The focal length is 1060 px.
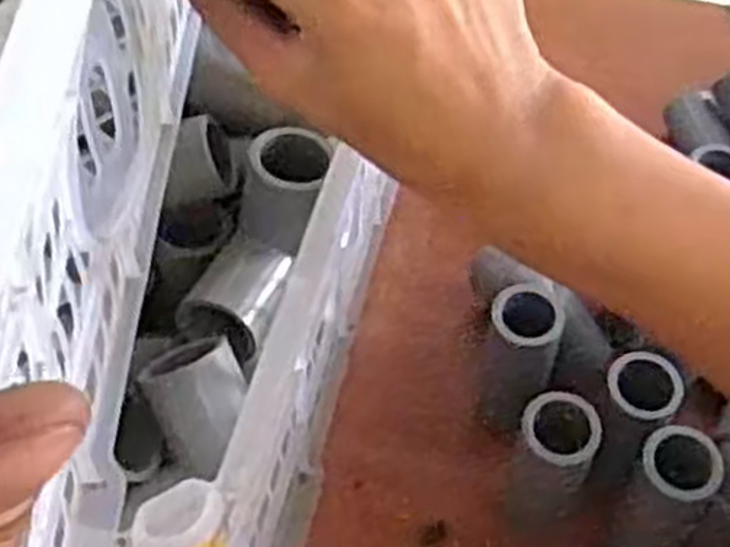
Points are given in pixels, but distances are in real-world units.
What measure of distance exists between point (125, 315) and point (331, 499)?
156 mm

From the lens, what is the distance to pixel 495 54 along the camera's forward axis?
316 mm

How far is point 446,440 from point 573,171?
181 millimetres

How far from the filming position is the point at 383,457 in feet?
1.519

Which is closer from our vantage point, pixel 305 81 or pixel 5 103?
pixel 5 103

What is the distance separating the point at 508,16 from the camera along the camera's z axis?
0.319 m

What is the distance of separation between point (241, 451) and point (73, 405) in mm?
192

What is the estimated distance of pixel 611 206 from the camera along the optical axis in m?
0.317

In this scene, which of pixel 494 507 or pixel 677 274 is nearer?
pixel 677 274

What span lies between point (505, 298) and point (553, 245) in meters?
0.103

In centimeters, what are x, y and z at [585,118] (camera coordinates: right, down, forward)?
(7.0, -4.9, 32.7)

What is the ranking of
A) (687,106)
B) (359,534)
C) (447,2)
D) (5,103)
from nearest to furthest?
1. (5,103)
2. (447,2)
3. (359,534)
4. (687,106)

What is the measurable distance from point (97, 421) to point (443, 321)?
0.222 meters

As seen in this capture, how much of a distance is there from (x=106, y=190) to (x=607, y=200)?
0.148 meters

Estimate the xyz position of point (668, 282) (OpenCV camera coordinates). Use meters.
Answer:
(0.093, 0.003, 0.319)

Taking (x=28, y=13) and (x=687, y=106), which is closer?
(x=28, y=13)

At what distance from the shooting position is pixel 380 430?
1.542 feet

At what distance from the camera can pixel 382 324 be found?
0.504 meters

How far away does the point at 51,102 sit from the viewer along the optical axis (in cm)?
20.6

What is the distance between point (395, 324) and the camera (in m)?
0.503

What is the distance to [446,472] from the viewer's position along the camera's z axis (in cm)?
45.7

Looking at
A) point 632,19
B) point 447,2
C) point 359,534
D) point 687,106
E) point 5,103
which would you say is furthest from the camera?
point 632,19

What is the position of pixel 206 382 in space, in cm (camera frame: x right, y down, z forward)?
(-5.5, 3.7, 38.6)
